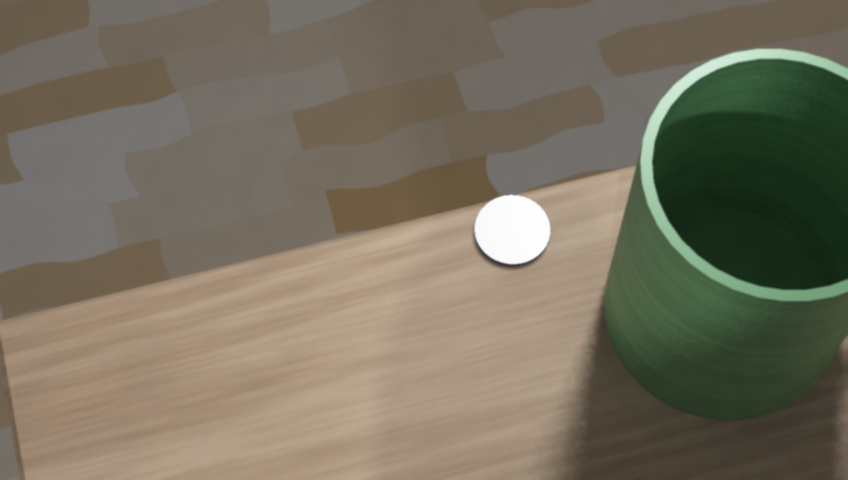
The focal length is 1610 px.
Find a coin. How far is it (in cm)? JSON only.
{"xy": [512, 230], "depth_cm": 51.5}
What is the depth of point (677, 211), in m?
0.514
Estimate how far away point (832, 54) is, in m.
1.567
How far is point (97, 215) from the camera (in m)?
1.498
